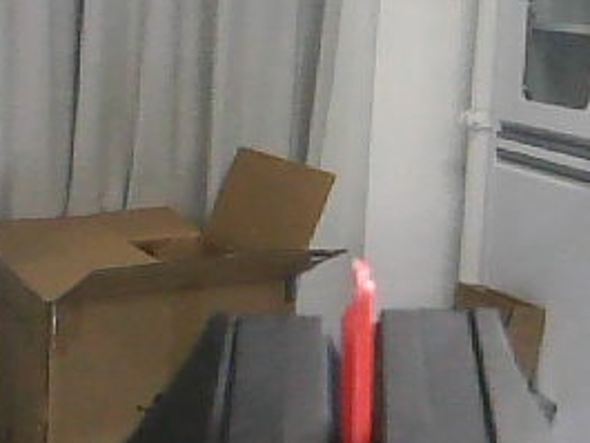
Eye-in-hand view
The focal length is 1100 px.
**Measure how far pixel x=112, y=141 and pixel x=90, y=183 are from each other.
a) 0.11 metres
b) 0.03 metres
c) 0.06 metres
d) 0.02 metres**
a

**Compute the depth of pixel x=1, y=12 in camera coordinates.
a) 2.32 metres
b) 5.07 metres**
a

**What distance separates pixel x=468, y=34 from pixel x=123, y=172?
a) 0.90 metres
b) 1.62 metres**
a

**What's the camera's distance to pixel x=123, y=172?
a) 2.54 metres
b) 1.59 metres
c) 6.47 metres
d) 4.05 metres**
a

